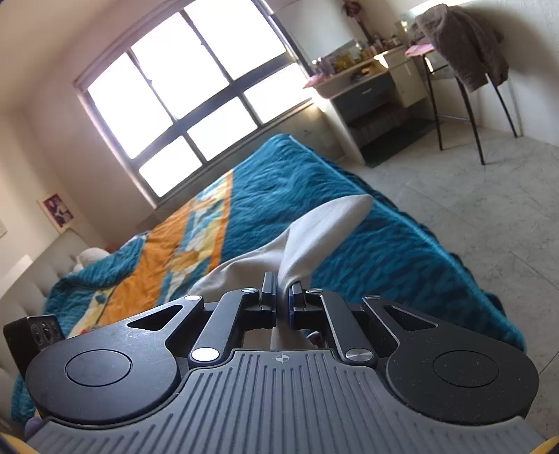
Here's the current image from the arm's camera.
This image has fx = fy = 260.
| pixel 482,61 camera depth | 0.83 m |
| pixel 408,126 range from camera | 2.09 m |
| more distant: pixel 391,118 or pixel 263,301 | pixel 391,118 |
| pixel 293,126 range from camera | 2.19 m |
